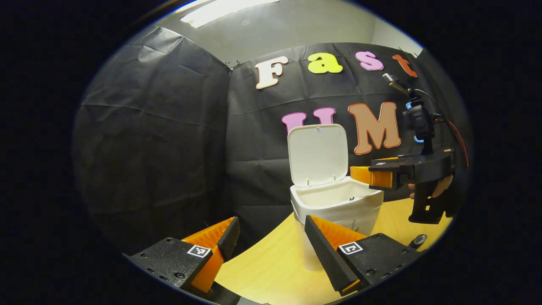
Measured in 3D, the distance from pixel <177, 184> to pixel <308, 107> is 81.1cm.
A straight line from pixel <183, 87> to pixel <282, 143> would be 66.2cm long.
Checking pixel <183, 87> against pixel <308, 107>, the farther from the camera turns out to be pixel <308, 107>.
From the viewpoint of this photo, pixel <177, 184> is 47.3cm away.
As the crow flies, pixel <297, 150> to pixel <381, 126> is 56.6cm.
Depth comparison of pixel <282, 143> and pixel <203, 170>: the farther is pixel <282, 143>.
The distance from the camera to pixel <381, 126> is 52.7cm.
